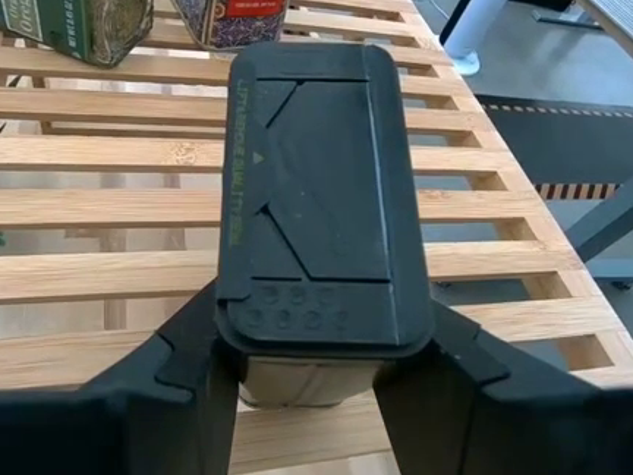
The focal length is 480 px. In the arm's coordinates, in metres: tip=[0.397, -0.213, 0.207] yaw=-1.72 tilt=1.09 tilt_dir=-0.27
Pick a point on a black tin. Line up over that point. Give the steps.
Black tin: at (321, 195)
Where the gripper would land: (298, 295)
Offset right in the picture ≈ -0.010 m, ignoring height (the point only appears right of the landing spot because of the viewpoint)
Offset up in the picture ≈ -0.009 m, ignoring height (the point only appears above the landing spot because of the viewpoint)
Picture right, in the arm's axes = (cos(yaw), sin(yaw)) = (cos(-1.72), sin(-1.72)) = (-0.149, -0.989)
Picture up, in the arm's axes = (-sin(yaw), cos(yaw)) = (0.989, -0.149)
Move = offset right · picture right + offset up · picture up = -0.010 · (-0.149, -0.989) + (-0.009) · (0.989, -0.149) = (-0.007, 0.011) m
New position = tip + move = (0.397, -0.213) + (-0.007, 0.011) = (0.390, -0.202) m
Distance to move = √((-0.007)² + 0.011²) = 0.013 m
Already lined up (within 0.02 m)? 0.013 < 0.02, so yes
